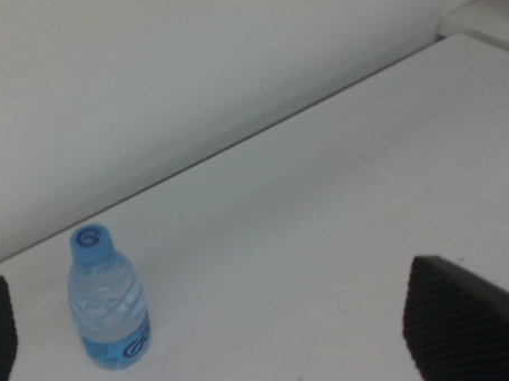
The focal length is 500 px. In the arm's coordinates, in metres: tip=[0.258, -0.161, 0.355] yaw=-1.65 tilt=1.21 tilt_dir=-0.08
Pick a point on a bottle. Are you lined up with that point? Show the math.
Bottle: pixel (107, 303)
Going straight down, the gripper lands: below the image
Gap right in the image ≈ -0.077 m
Gap up in the image ≈ 0.177 m
Image right, in the arm's axes = (cos(yaw), sin(yaw)) = (cos(-1.65), sin(-1.65)) = (-0.079, -0.997)
Image up, in the arm's axes = (-sin(yaw), cos(yaw)) = (0.997, -0.079)
Move = gap right × image right + gap up × image up = -0.077 × (-0.079, -0.997) + 0.177 × (0.997, -0.079) = (0.183, 0.063) m
Goal = tip + move = (0.258, -0.161) + (0.183, 0.063) = (0.441, -0.098) m
Distance to move = √(0.183² + 0.063²) = 0.194 m
Lined up (within 0.02 m)? 0.194 ≥ 0.02, so no
